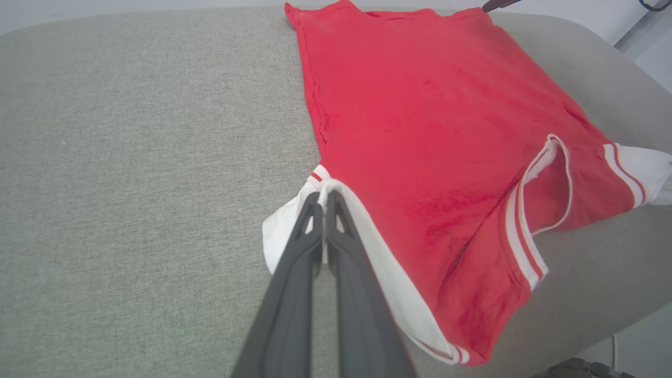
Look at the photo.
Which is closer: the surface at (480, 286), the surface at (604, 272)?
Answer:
the surface at (480, 286)
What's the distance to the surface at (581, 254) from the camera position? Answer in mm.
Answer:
roughly 223 mm
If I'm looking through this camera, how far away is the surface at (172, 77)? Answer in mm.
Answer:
roughly 261 mm
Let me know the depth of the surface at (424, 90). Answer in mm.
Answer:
roughly 287 mm
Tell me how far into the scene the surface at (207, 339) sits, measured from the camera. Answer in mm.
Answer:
roughly 162 mm
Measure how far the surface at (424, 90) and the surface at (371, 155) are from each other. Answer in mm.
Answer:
roughly 117 mm
